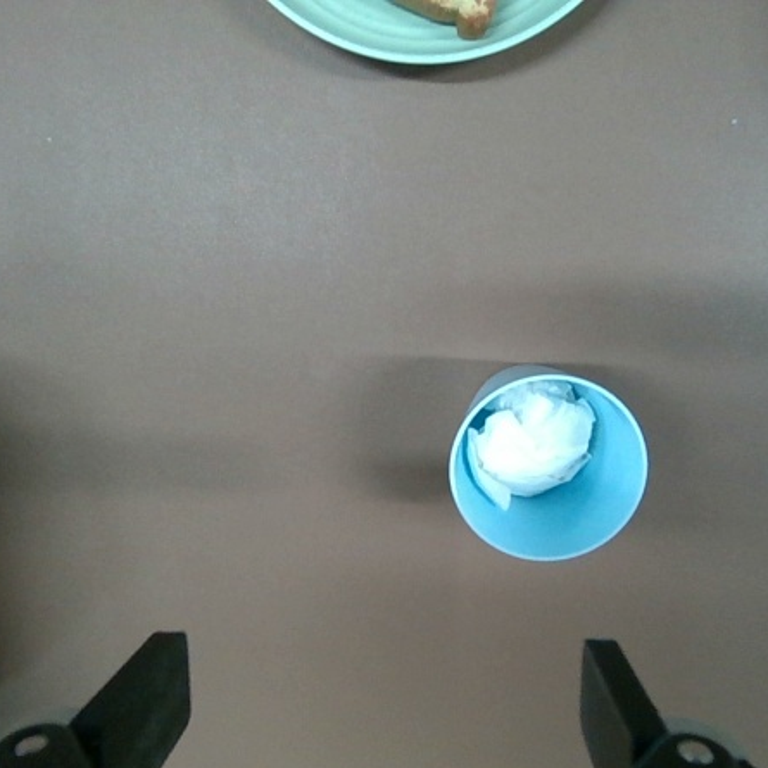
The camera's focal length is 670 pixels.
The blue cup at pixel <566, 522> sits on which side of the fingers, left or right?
right
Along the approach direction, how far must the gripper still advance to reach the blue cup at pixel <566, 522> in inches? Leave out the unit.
5.0
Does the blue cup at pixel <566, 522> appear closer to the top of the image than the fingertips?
yes
